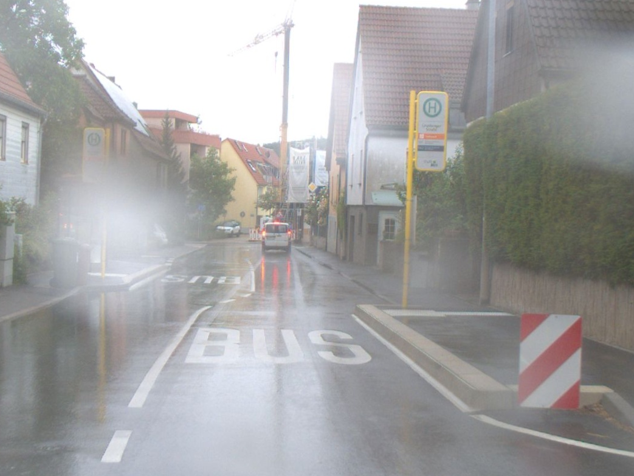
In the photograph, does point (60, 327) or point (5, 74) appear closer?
point (60, 327)

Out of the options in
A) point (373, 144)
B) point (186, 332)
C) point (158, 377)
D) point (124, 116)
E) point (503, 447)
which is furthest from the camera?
point (124, 116)

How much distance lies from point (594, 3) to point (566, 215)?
41.9 ft

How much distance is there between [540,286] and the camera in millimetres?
15632

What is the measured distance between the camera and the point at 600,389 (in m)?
8.31

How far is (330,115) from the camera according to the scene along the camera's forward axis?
59.2 metres

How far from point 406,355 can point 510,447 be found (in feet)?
3.61

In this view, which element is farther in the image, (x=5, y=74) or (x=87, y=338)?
(x=5, y=74)

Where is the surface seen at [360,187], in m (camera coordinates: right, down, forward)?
(1.82, -2.05, 42.31)

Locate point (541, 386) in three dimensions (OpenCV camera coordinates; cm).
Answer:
(185, 117, 829)

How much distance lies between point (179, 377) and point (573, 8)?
1781 centimetres

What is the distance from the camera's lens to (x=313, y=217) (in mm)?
76363

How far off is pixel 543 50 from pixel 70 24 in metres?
19.5

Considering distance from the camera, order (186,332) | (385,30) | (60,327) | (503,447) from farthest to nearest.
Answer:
1. (385,30)
2. (60,327)
3. (186,332)
4. (503,447)

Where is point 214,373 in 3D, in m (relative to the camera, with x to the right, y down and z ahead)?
(-1.08, 1.35, 10.26)

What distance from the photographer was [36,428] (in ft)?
24.1

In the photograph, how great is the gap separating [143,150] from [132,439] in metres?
58.0

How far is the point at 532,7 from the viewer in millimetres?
24629

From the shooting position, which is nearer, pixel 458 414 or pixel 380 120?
pixel 458 414

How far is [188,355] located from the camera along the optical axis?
37.8ft

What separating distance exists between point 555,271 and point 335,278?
24.1 ft

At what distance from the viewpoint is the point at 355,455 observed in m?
8.38

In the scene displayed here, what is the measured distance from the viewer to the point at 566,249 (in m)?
13.7
